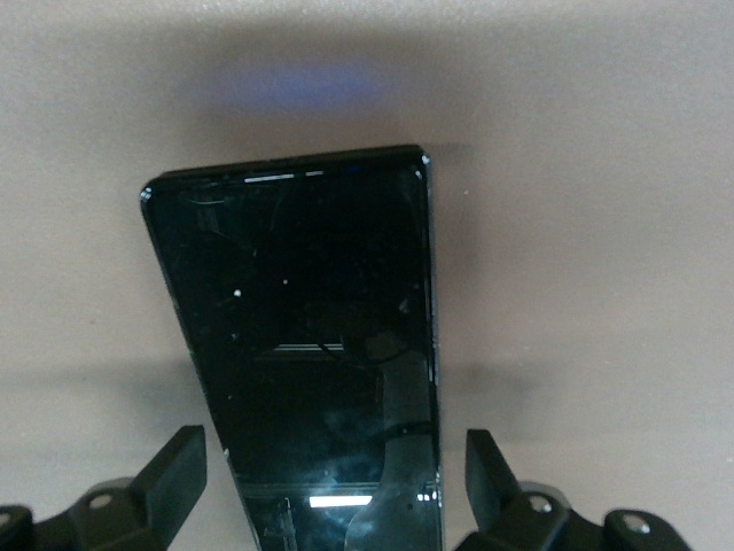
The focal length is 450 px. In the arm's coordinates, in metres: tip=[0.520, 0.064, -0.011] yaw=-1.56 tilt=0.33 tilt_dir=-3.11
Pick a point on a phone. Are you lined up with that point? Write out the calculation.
Phone: at (310, 310)
Spot straight below the gripper: (340, 438)
Offset right in the image ≈ -0.004 m
Offset up in the image ≈ 0.064 m
Image right, in the arm's axes = (cos(yaw), sin(yaw)) = (cos(-1.56), sin(-1.56)) = (0.011, -1.000)
Image up, in the arm's axes = (-sin(yaw), cos(yaw)) = (1.000, 0.011)
Move = offset right × image right + offset up × image up = -0.004 × (0.011, -1.000) + 0.064 × (1.000, 0.011) = (0.064, 0.005) m
Target = tip + move = (0.520, 0.064) + (0.064, 0.005) = (0.584, 0.069) m
Length of the move = √(0.064² + 0.005²) = 0.064 m
Lined up (within 0.02 m)? 0.064 ≥ 0.02, so no
